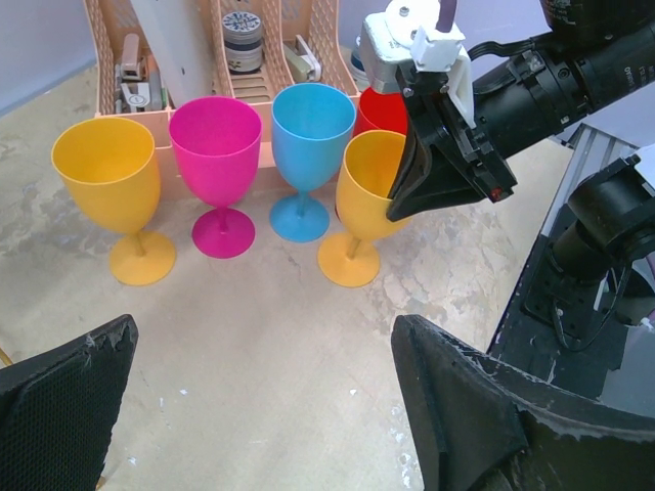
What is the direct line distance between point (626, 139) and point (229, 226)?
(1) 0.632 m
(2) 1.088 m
(1) 0.632 m

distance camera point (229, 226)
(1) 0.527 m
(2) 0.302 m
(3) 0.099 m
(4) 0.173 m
(1) 0.527 m

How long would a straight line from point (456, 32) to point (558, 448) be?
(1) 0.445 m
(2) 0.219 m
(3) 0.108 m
(2) 0.219 m

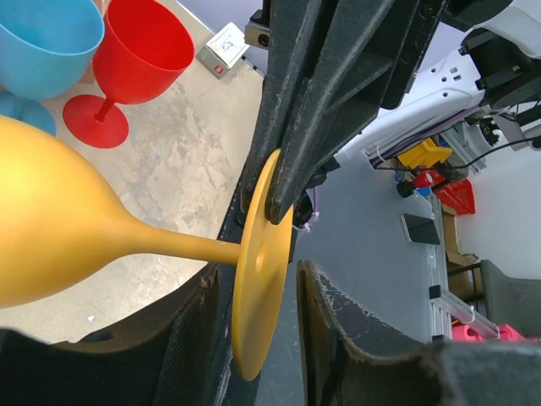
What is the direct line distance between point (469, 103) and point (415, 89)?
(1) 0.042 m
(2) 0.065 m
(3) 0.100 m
(2) 0.065 m

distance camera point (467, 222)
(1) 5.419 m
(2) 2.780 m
(2) 2.780 m

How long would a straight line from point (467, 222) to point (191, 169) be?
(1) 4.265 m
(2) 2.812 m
(2) 2.812 m

